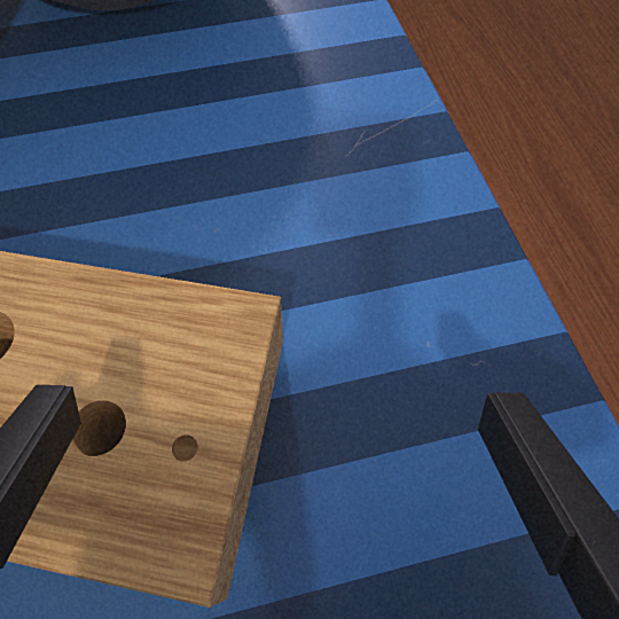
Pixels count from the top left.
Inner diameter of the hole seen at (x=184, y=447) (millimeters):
7
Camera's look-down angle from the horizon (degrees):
63
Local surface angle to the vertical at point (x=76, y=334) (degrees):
90
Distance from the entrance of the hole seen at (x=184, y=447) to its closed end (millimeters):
3
